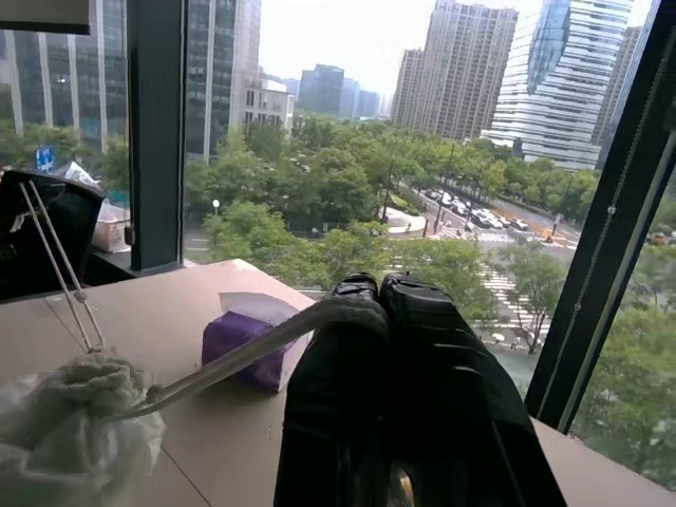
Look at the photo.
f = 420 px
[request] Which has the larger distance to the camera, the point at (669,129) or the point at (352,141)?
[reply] The point at (352,141).
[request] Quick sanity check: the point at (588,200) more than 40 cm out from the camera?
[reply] Yes.
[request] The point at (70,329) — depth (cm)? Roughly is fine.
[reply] 64 cm.
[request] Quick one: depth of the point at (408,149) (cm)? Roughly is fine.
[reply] 101 cm.
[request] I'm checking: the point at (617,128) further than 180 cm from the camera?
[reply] No.
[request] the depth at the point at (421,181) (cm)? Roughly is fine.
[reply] 101 cm.
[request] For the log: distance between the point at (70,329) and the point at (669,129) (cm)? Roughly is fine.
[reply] 99 cm.
